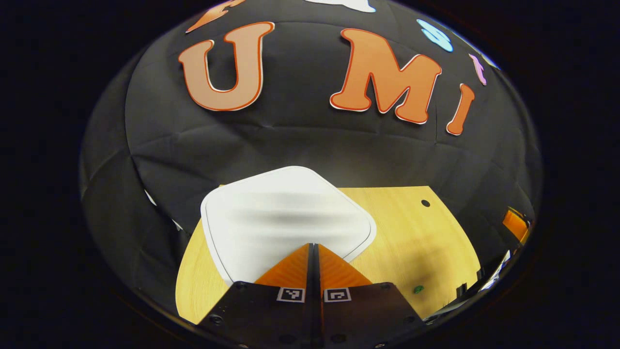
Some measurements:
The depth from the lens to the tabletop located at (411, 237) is 45.2cm.
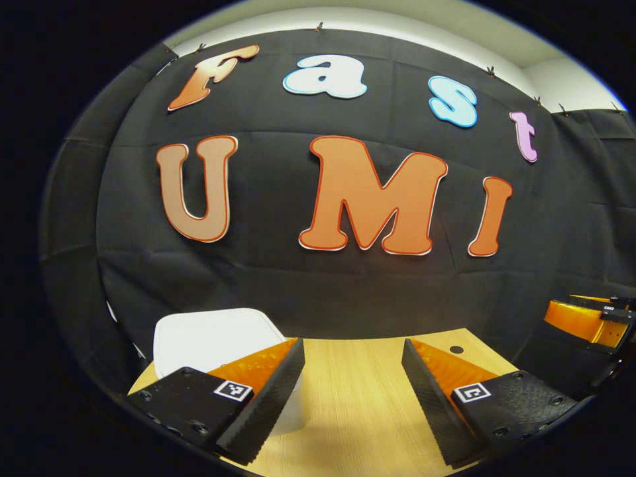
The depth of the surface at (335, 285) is 57.2cm.
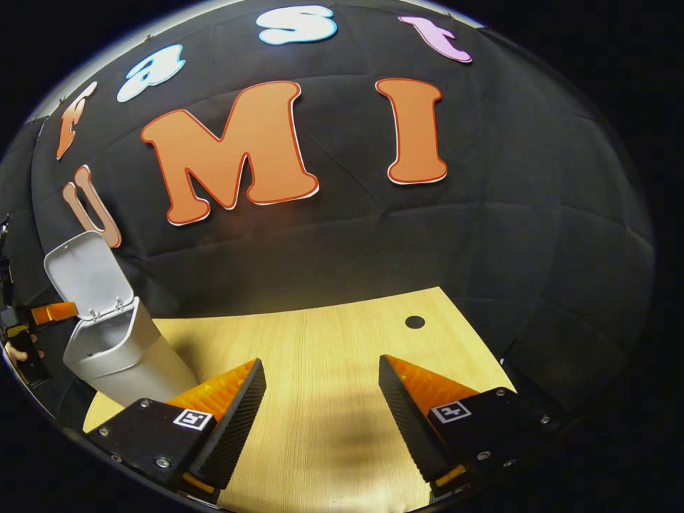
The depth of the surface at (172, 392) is 24.3cm.
